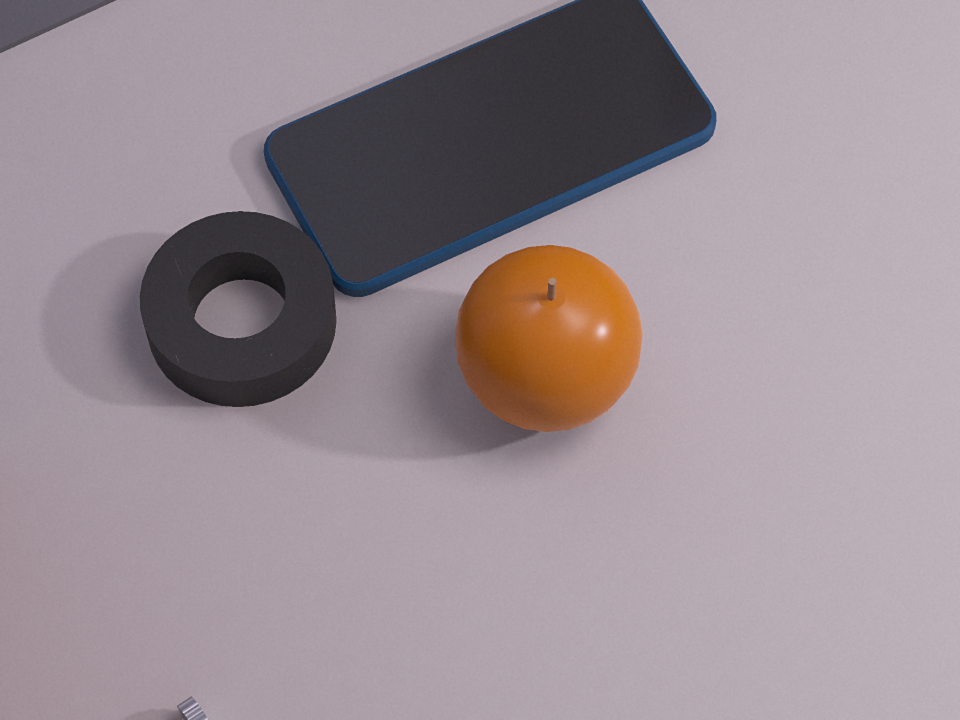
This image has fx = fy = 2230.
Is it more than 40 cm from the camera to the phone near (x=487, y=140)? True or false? True
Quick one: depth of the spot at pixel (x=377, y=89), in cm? 77.4 cm
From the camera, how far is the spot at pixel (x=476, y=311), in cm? 69.2 cm
